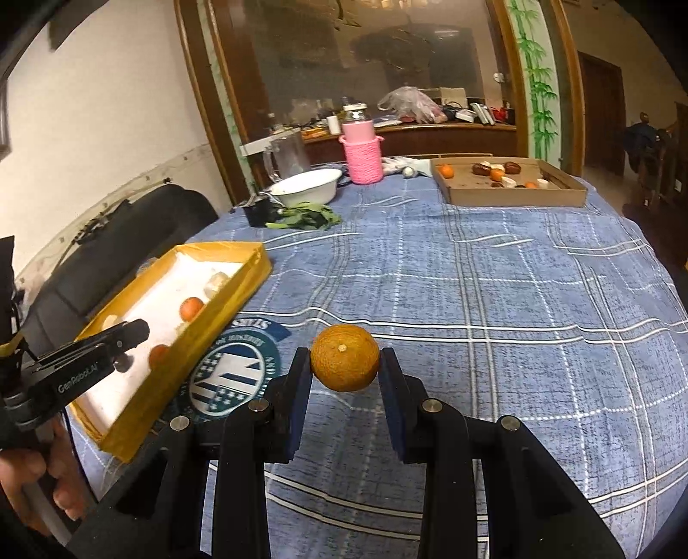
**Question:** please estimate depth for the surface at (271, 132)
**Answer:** about 114.7 centimetres

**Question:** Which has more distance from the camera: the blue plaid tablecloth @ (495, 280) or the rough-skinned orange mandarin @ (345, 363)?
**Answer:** the blue plaid tablecloth

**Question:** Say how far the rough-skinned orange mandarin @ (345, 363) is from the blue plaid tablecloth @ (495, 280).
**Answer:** about 22.1 centimetres

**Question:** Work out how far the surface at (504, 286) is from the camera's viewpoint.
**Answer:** about 23.8 centimetres

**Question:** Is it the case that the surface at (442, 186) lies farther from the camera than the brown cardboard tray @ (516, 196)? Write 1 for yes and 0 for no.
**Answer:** 1

